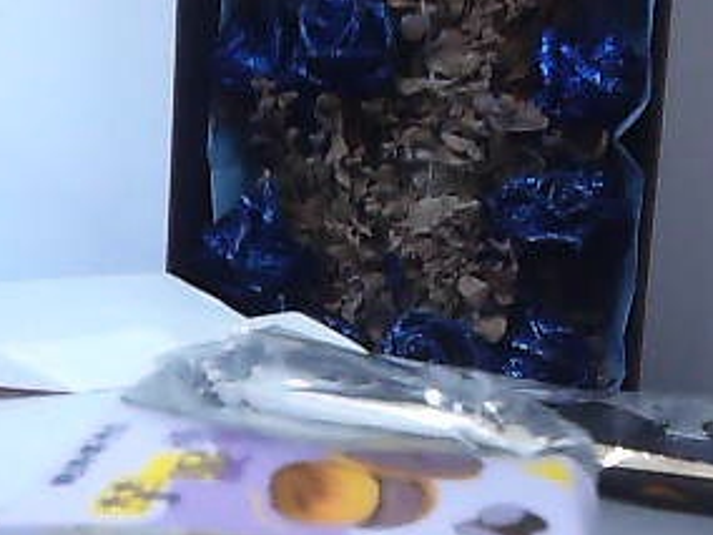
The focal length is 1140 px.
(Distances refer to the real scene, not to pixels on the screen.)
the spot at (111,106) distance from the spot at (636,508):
458 mm
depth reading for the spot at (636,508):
277 mm
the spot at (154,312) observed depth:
408 mm
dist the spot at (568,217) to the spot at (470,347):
69 mm
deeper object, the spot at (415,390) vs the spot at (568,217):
The spot at (568,217)
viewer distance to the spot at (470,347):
495 mm
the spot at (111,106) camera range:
656 mm
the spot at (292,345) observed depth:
361 mm
